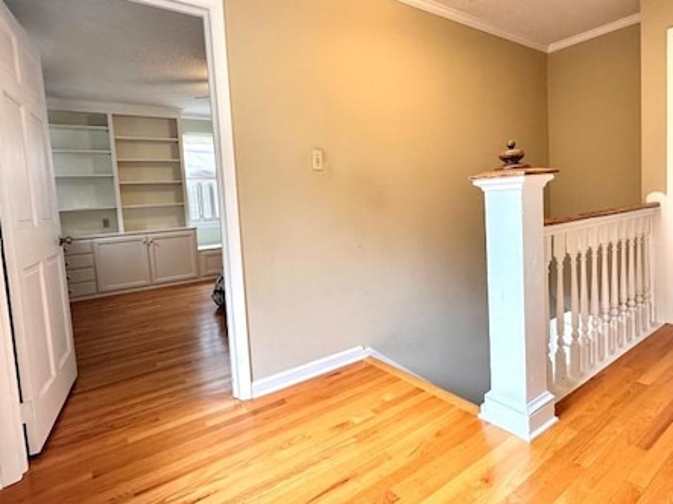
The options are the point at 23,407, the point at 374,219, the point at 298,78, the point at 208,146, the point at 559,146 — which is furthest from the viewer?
the point at 208,146

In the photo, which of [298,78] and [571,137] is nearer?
[298,78]

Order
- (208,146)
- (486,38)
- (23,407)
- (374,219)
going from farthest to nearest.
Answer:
1. (208,146)
2. (486,38)
3. (374,219)
4. (23,407)

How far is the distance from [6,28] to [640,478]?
314cm

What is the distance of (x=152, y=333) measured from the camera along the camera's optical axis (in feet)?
11.4

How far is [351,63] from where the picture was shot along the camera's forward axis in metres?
2.35

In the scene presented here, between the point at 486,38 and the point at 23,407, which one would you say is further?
the point at 486,38

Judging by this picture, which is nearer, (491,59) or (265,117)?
(265,117)

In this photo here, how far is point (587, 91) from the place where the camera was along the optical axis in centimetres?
347

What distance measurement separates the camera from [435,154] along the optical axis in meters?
2.88

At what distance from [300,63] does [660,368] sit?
262 cm

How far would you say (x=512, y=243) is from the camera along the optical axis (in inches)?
62.6

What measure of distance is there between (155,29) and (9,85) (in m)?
1.48

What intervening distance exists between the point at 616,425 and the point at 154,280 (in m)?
5.10

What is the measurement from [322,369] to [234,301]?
0.68m

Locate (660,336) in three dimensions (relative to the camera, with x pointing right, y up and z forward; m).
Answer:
(2.17, -0.55, 2.56)

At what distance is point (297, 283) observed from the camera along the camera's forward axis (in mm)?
2266

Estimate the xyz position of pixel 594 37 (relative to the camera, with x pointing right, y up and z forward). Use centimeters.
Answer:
(234, 195, 332)

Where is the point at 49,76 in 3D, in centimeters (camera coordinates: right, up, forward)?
(-284, 176, 395)

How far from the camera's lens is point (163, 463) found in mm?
1698

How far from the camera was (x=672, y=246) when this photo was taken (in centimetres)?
268

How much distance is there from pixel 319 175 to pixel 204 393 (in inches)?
54.6

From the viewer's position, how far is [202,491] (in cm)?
152
